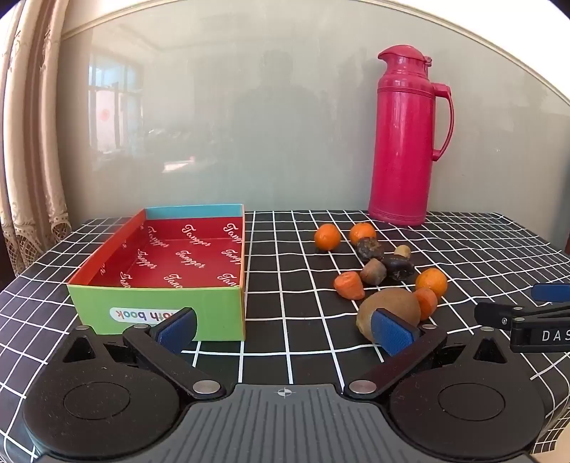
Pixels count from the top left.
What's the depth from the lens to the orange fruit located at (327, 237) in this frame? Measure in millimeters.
378 mm
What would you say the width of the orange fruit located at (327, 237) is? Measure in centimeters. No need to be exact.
4 cm
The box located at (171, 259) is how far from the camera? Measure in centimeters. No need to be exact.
35 cm
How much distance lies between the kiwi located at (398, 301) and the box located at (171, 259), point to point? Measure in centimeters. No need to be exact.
29 cm
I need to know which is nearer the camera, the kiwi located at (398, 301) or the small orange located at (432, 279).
The kiwi
